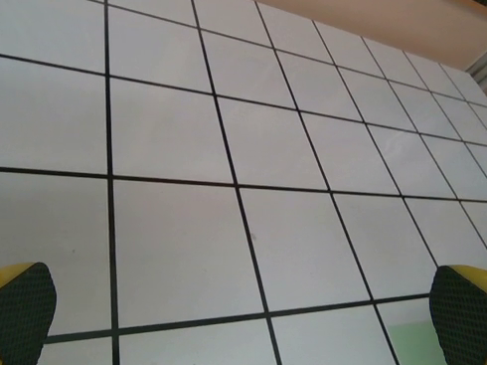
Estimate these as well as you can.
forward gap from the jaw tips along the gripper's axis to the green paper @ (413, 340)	5 in.
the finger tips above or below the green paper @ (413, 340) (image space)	Above.
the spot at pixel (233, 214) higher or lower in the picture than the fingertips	Higher.
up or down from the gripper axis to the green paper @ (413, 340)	Down.
